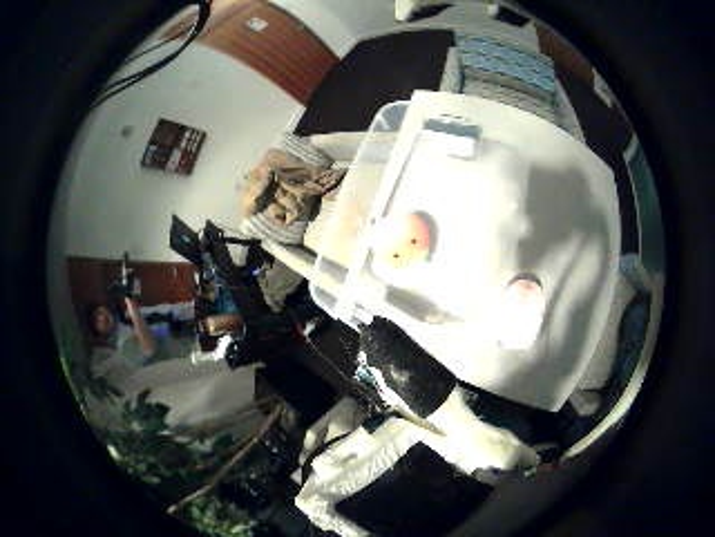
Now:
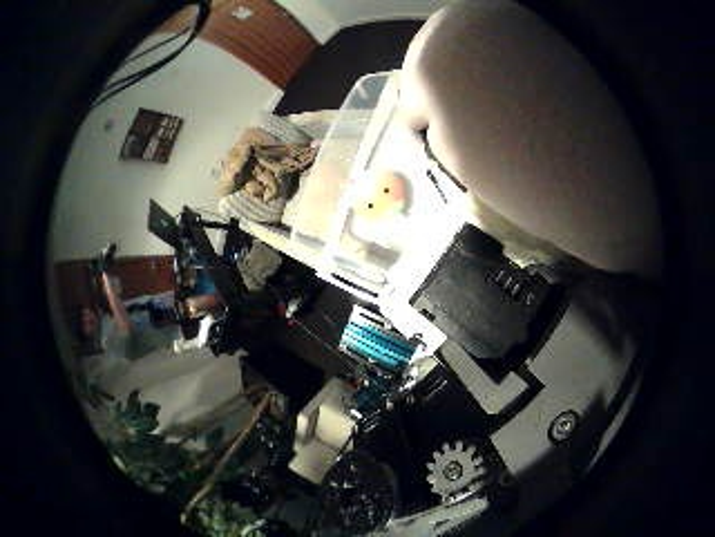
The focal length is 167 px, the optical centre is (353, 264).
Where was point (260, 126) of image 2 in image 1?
[281, 148]
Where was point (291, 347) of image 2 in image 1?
[306, 363]
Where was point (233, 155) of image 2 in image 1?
[254, 177]
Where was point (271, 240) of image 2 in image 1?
[291, 263]
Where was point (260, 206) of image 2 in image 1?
[281, 228]
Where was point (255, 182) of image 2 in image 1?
[277, 205]
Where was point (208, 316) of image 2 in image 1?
[227, 335]
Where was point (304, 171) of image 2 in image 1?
[327, 193]
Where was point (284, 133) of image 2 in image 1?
[306, 154]
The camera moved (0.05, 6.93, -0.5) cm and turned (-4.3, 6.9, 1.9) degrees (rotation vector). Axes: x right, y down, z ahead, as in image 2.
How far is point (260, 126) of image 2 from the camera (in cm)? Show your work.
Same point in image 1: (281, 148)
Lens distortion: too large to triangulate
Depth: about 69.0 cm
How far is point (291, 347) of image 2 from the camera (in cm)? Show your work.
Same point in image 1: (306, 363)
Lens distortion: too large to triangulate
Depth: about 156.2 cm
